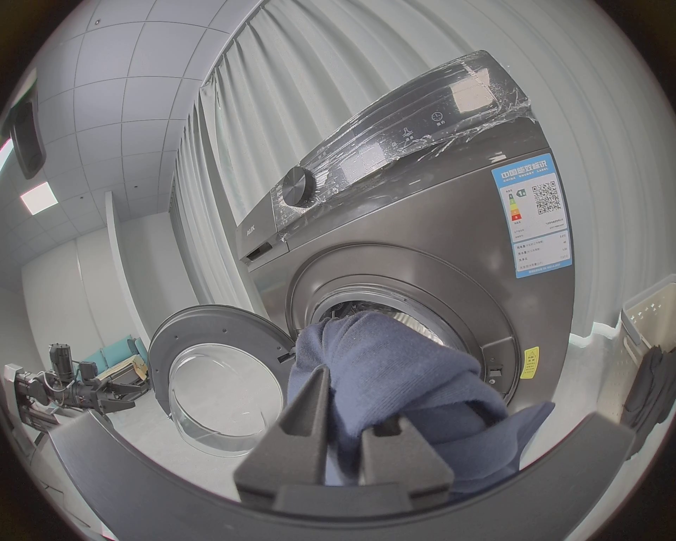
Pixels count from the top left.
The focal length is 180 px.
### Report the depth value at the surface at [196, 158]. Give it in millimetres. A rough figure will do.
1320 millimeters.

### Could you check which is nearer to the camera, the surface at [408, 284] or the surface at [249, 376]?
The surface at [408, 284].

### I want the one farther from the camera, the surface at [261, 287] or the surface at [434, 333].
The surface at [261, 287].

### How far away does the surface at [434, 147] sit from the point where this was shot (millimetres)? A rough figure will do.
142 millimeters.

